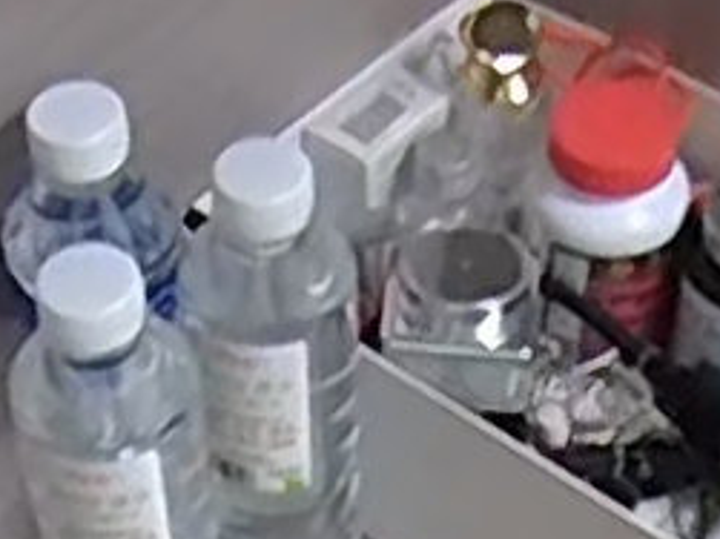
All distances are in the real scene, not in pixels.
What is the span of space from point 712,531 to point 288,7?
273 millimetres

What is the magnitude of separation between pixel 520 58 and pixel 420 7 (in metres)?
0.075

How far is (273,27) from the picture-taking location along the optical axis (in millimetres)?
762

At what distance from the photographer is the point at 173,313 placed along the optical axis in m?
0.616

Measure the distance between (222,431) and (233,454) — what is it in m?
0.013

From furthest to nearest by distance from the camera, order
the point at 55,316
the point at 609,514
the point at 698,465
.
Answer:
the point at 698,465 > the point at 609,514 > the point at 55,316

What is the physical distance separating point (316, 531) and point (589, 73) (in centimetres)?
21.8

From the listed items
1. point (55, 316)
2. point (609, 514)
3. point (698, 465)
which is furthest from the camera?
point (698, 465)

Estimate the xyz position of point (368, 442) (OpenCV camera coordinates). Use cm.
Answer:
(0.3, 6.4, 67.8)

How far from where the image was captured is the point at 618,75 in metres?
0.766

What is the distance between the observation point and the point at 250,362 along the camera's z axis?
0.601m

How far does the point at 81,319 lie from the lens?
542 mm

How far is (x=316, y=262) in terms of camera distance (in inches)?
24.64

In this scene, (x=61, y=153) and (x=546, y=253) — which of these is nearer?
(x=61, y=153)

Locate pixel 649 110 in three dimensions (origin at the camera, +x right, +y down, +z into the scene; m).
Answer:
(0.115, -0.063, 0.736)

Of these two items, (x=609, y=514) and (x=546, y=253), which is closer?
(x=609, y=514)

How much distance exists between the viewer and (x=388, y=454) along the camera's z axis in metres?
0.676

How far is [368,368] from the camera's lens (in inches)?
25.80

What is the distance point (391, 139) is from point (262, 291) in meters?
0.147

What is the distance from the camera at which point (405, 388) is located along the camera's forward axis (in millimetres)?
650

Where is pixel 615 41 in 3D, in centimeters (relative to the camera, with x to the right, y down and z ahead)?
(10.8, -9.7, 78.2)

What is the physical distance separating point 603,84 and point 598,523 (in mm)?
202
